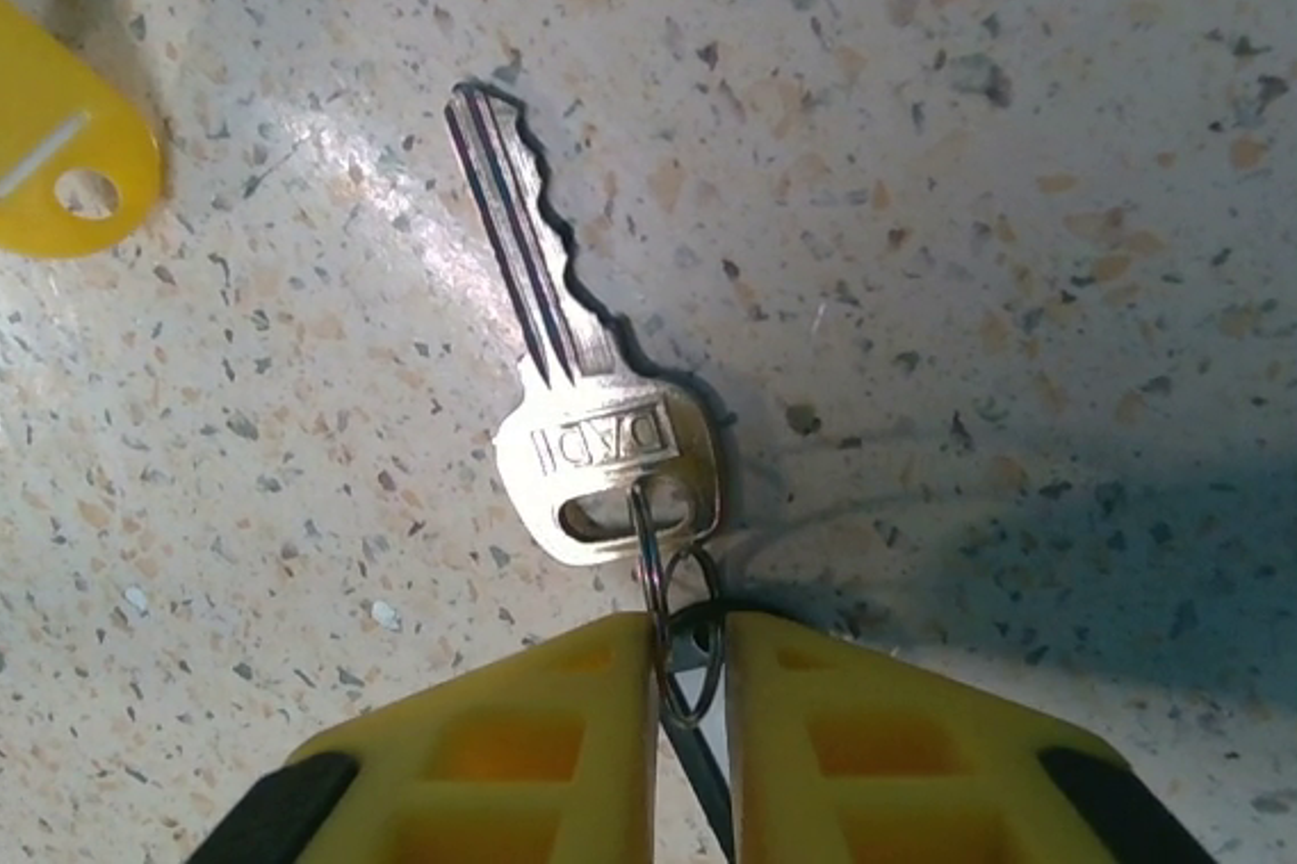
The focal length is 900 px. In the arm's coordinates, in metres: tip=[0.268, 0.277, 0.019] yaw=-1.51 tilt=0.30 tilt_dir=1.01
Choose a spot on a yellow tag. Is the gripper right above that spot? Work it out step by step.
Yellow tag: pixel (37, 147)
Where the gripper would land: (707, 615)
Offset right in the picture: about -0.071 m
Offset up in the picture: about 0.052 m
Picture right, in the arm's axes = (cos(yaw), sin(yaw)) = (cos(-1.51), sin(-1.51)) = (0.061, -0.998)
Picture up, in the arm's axes = (-sin(yaw), cos(yaw)) = (0.998, 0.061)
Move = offset right * picture right + offset up * picture up = -0.071 * (0.061, -0.998) + 0.052 * (0.998, 0.061) = (0.048, 0.074) m
New position = tip + move = (0.268, 0.277) + (0.048, 0.074) = (0.316, 0.351) m
Length of the move = sqrt(0.048^2 + 0.074^2) = 0.088 m
Lined up (within 0.02 m)? 0.088 >= 0.02, so no
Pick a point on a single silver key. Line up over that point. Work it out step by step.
Single silver key: pixel (566, 368)
Where the gripper would land: (707, 615)
Offset right in the picture: about -0.015 m
Offset up in the picture: about 0.029 m
Picture right, in the arm's axes = (cos(yaw), sin(yaw)) = (cos(-1.51), sin(-1.51)) = (0.061, -0.998)
Picture up, in the arm's axes = (-sin(yaw), cos(yaw)) = (0.998, 0.061)
Move = offset right * picture right + offset up * picture up = -0.015 * (0.061, -0.998) + 0.029 * (0.998, 0.061) = (0.028, 0.017) m
New position = tip + move = (0.268, 0.277) + (0.028, 0.017) = (0.296, 0.294) m
Length of the move = sqrt(0.028^2 + 0.017^2) = 0.033 m
Lined up before moving (within 0.02 m)? 0.033 >= 0.02, so no
